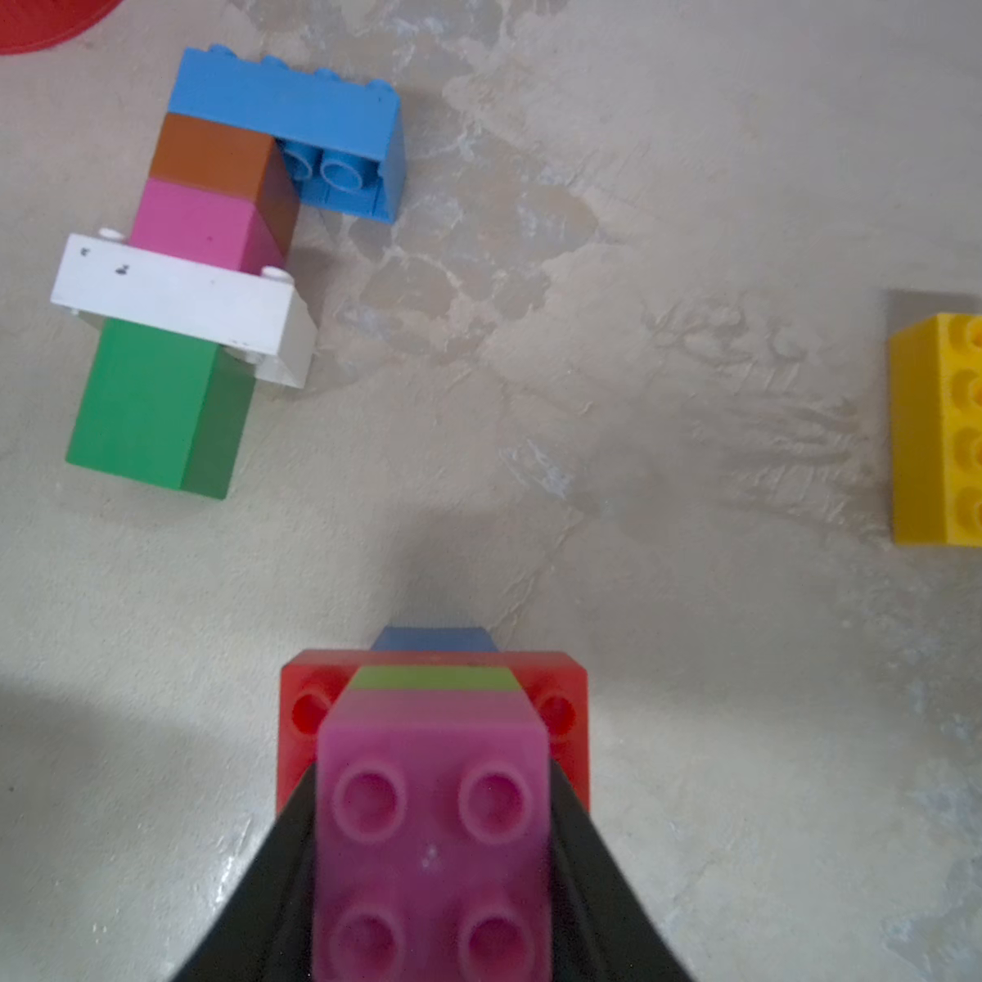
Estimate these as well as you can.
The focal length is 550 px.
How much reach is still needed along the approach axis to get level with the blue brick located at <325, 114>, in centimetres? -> 12.1 centimetres
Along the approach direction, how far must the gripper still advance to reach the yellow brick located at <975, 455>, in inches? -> 3.2 inches
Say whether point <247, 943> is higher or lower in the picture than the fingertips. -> lower
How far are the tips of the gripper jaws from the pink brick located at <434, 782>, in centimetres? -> 3.1 centimetres
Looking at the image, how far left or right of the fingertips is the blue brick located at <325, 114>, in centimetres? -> 3.2 centimetres to the left
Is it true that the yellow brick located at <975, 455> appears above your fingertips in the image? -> yes
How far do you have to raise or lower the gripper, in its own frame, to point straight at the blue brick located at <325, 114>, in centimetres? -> 10.6 centimetres up
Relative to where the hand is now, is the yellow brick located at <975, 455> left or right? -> right
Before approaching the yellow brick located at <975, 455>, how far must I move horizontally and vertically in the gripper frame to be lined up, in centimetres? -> 15.2 centimetres to the right / 2.5 centimetres up
